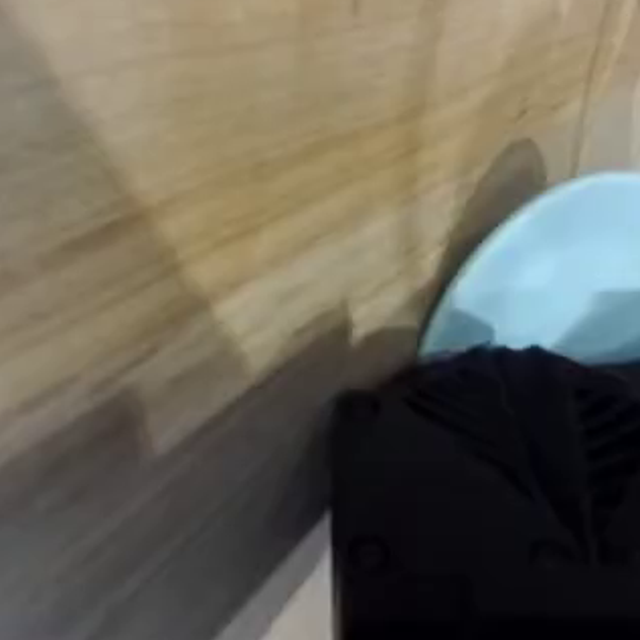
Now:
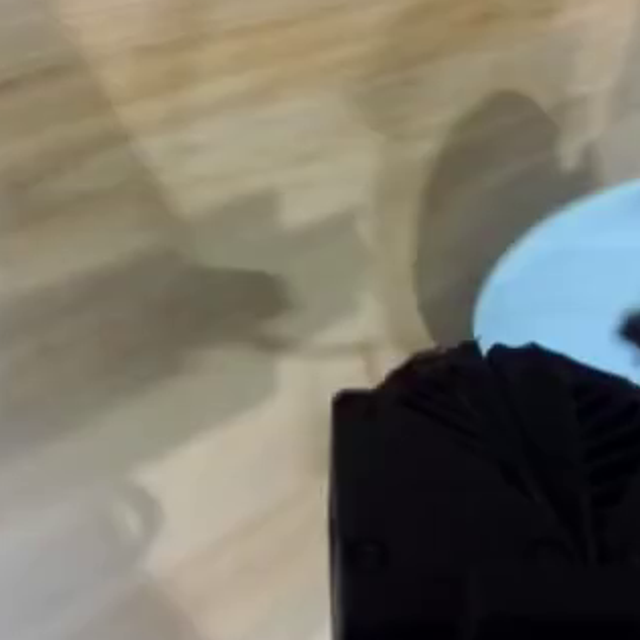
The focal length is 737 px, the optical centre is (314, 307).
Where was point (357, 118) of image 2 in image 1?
[423, 232]
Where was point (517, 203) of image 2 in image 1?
hidden
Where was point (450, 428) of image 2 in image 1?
on the gripper
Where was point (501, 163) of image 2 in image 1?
hidden
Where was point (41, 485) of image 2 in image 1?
out of view
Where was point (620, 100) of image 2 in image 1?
hidden
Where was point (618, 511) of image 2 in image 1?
on the gripper
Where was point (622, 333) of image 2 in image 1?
out of view
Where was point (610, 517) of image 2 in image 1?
on the gripper
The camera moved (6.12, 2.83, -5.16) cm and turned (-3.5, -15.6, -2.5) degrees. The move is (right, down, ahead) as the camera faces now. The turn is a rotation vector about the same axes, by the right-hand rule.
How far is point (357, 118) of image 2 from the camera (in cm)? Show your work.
In image 1: (423, 232)
Lens distortion: small
With the camera's turn undone = (423, 232) rotated by (3.5, 15.6, 2.5) degrees = (649, 188)
Shift in x = 649 - 357 = 292 px
Pixels from centre = 649 - 314 = 335 px
Depth = (focal length · move right - pixels from centre · move ahead) / shift = (737 · 6.12 - 335 · (-5.16)) / 292 = (4510.44 - (-1728.6)) / 292 = 6239.04 / 292 = 21.4 cm
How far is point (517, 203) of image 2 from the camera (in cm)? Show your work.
In image 1: hidden, so can't triangulate
Estimated depth ≈ 28.7 cm
